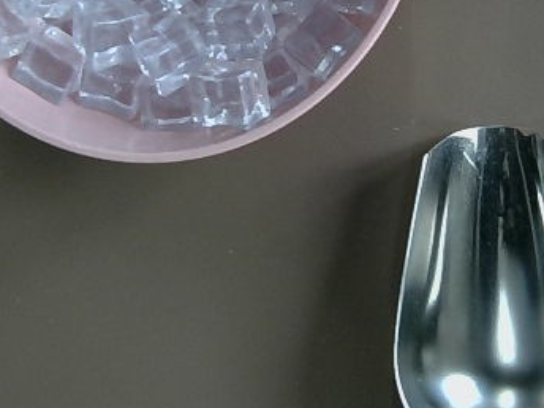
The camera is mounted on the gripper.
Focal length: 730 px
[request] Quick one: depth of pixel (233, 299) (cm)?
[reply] The depth is 36.4 cm.
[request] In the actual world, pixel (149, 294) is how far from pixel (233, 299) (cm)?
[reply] Roughly 4.2 cm.
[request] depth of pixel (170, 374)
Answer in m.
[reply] 0.374 m from the camera.
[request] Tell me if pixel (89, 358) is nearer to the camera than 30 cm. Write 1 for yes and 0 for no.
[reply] 0
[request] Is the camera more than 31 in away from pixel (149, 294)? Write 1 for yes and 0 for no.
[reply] 0
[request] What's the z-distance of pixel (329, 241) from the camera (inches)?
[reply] Roughly 13.8 in from the viewpoint.
